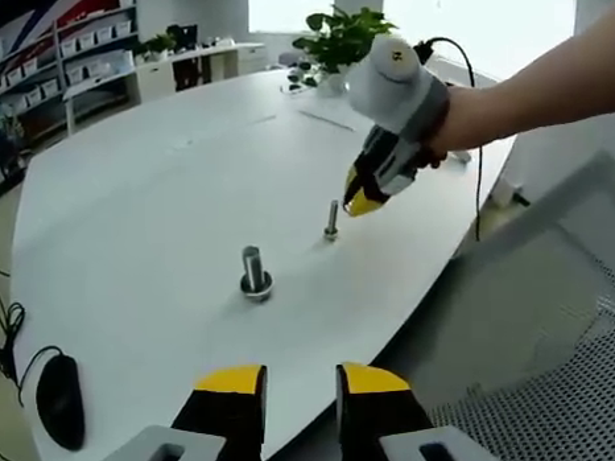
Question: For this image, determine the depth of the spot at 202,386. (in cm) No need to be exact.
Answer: Roughly 8cm

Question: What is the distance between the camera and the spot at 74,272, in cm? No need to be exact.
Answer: Roughly 31cm

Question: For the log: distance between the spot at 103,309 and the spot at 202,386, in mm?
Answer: Roughly 293mm

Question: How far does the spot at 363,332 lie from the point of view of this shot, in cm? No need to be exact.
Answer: Roughly 28cm

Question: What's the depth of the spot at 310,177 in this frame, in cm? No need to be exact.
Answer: Roughly 50cm

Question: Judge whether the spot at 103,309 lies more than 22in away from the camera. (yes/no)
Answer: No

